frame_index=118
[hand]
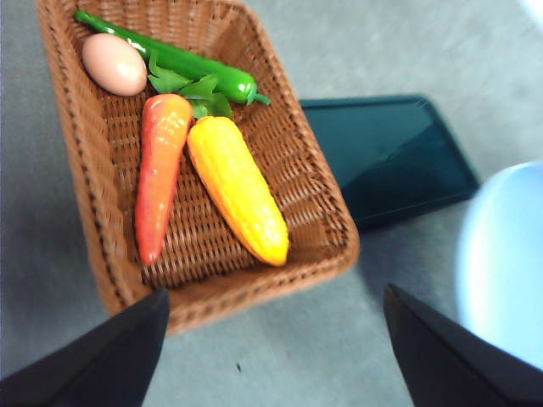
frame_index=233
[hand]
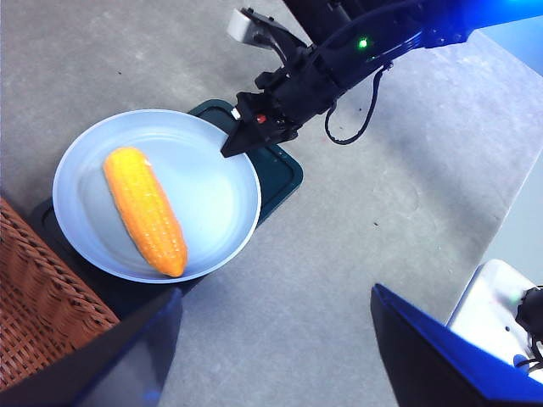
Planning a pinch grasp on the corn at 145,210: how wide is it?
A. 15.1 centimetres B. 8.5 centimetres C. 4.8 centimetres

C.

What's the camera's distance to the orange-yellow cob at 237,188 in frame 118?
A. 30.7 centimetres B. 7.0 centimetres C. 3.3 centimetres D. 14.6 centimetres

A.

